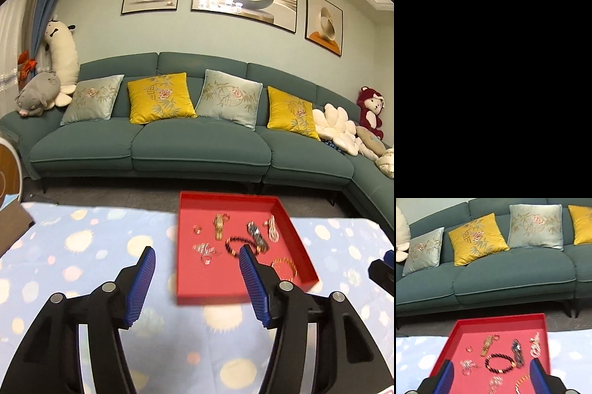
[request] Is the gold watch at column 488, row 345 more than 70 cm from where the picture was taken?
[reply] no
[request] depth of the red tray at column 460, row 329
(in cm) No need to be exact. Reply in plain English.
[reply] The red tray at column 460, row 329 sits about 47 cm away.
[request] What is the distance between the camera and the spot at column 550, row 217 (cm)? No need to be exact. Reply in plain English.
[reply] The depth is 111 cm.
